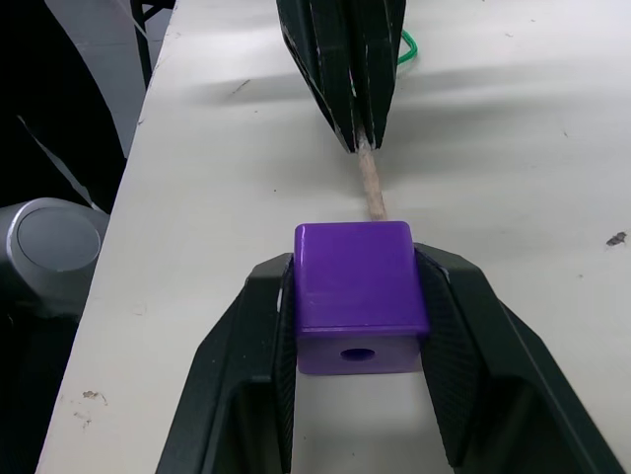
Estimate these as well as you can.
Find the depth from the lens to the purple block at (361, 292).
The picture puts the purple block at (361, 292) at a depth of 3.2 in.
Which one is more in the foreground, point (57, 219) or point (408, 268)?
Comparing how far point (57, 219) and point (408, 268) are from the camera, the nearer is point (408, 268).
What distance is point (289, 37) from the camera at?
Along the camera's viewing axis, point (289, 37) is 4.0 in out.
